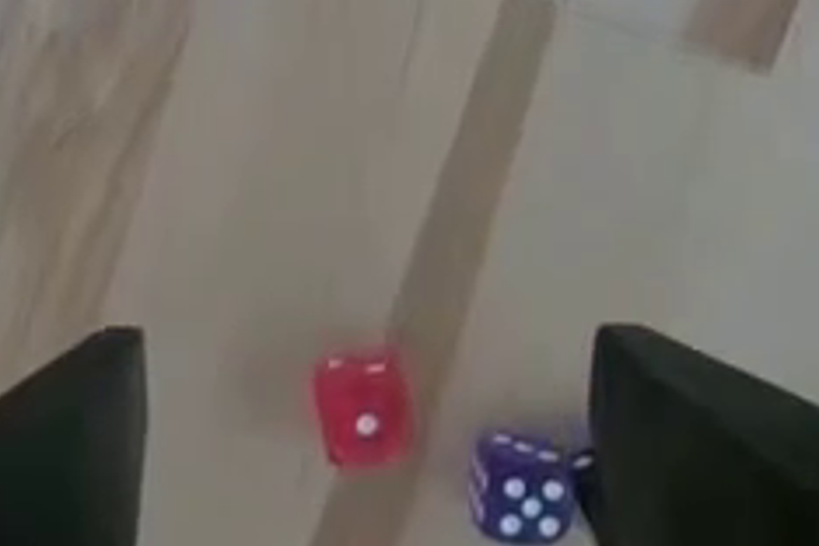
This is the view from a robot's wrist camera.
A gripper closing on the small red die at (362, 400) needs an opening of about 1.3 centimetres.
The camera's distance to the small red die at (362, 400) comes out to 17.2 centimetres.
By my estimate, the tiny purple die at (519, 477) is 17.3 centimetres from the camera.
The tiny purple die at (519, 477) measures 1.5 centimetres across.
